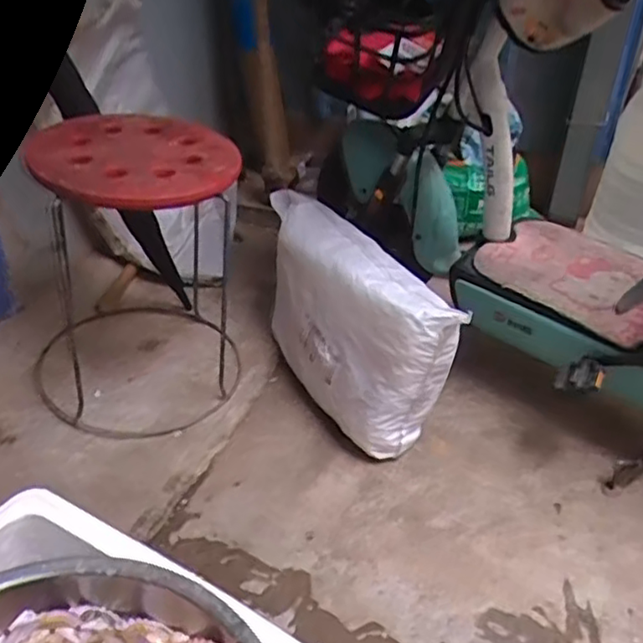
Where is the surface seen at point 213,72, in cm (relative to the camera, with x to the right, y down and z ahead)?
(-28.9, -66.4, 175.6)

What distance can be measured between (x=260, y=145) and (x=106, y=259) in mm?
580

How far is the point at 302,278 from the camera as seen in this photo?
48.08 inches

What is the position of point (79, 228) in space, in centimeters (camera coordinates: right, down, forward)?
(-52.9, -20.4, 144.3)

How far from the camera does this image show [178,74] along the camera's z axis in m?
1.679

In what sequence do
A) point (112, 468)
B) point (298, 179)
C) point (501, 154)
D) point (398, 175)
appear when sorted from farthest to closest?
point (298, 179) → point (398, 175) → point (501, 154) → point (112, 468)

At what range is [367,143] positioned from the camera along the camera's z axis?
1.337 m

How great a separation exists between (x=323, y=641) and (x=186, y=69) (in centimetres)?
137.7

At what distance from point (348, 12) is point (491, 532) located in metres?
0.845

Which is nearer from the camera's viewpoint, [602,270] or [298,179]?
[602,270]

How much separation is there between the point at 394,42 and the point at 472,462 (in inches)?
28.25

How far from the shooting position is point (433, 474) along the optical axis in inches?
44.64

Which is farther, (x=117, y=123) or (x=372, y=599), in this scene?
(x=117, y=123)

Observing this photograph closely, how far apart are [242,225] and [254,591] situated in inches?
45.70

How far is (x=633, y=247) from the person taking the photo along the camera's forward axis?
152.0 cm

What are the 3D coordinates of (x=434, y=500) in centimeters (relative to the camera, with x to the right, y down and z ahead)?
(18.6, 29.5, 108.7)

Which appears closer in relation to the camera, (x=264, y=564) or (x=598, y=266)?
(x=264, y=564)

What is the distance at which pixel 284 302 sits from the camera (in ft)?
4.172

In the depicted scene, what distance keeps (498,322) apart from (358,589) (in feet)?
1.759

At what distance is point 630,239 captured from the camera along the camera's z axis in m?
1.505

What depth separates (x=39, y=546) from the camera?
2.173 feet

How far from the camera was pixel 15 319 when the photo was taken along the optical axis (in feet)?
4.317

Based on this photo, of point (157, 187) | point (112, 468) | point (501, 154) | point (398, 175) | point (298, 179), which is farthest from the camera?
point (298, 179)
